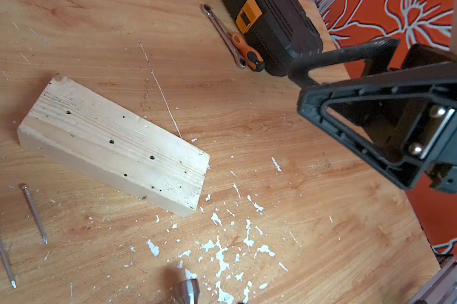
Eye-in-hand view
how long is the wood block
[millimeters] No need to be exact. 201
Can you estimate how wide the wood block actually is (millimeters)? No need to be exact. 84
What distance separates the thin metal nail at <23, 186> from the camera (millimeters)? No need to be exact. 282
